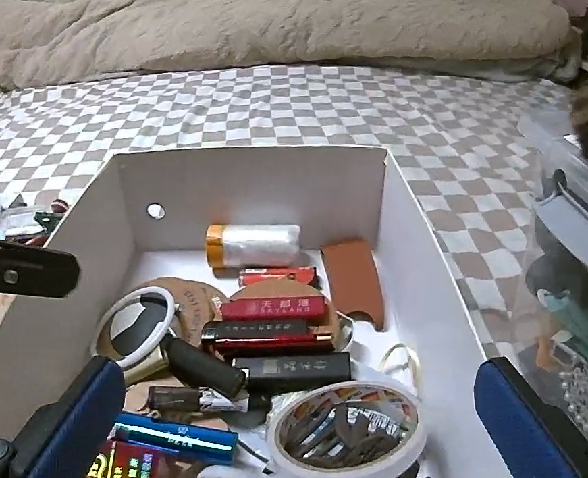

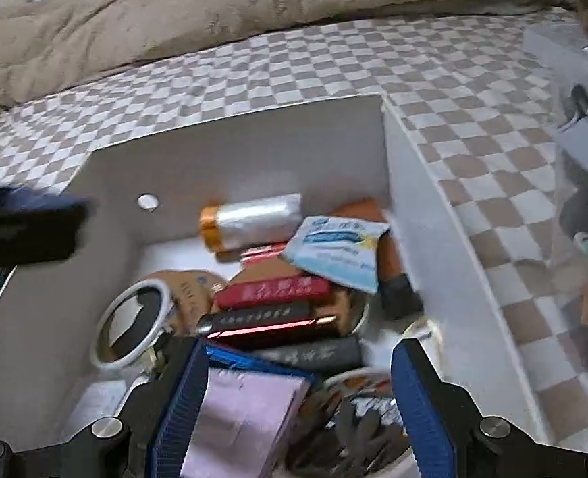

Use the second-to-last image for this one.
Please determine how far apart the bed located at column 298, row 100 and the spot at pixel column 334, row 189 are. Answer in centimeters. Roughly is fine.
Roughly 44 cm.

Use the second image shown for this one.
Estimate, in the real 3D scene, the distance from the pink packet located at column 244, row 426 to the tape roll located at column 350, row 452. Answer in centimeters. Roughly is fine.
Roughly 5 cm.

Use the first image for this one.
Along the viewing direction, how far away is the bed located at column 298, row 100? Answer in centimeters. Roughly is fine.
Roughly 77 cm.

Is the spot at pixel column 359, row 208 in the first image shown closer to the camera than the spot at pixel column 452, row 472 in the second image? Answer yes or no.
No.

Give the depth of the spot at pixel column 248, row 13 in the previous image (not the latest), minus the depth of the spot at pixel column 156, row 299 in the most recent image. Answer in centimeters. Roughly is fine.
58 cm.

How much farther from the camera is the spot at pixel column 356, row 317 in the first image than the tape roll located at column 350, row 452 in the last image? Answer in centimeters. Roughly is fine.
19 cm.

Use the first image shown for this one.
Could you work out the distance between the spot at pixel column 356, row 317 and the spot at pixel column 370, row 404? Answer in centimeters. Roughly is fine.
Roughly 11 cm.

